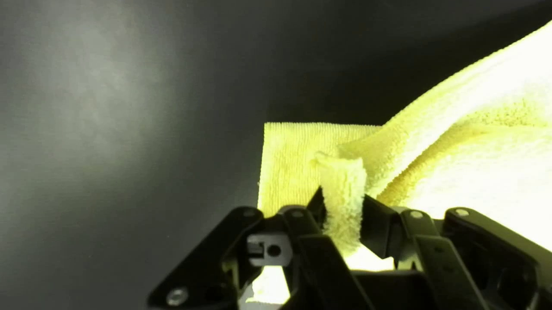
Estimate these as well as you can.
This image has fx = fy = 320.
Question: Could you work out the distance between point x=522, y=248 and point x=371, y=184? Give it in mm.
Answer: 67 millimetres

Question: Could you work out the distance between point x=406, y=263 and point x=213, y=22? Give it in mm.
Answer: 186 millimetres

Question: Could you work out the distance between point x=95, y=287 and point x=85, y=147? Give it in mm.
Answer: 130 millimetres

